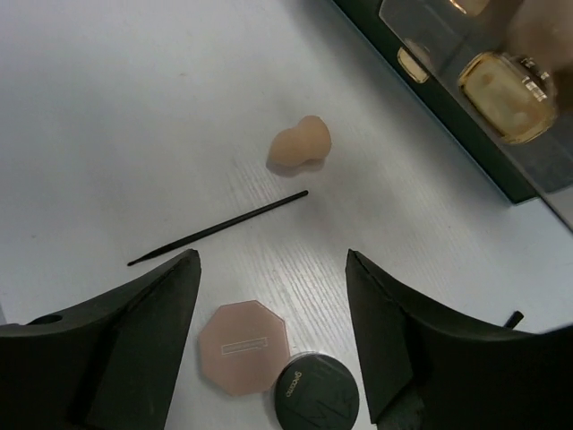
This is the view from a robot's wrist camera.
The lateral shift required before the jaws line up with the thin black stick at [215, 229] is 5.5 cm left.
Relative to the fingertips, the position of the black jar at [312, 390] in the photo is lower.
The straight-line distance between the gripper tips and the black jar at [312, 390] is 14.6 cm.
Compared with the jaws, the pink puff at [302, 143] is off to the right.
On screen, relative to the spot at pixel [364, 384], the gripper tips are higher.
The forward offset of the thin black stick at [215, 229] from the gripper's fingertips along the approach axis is 9.9 cm.
